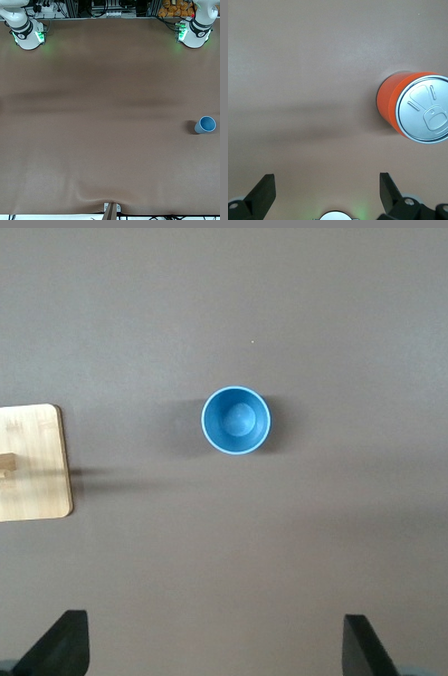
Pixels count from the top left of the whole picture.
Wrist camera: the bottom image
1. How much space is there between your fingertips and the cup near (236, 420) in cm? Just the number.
44.9
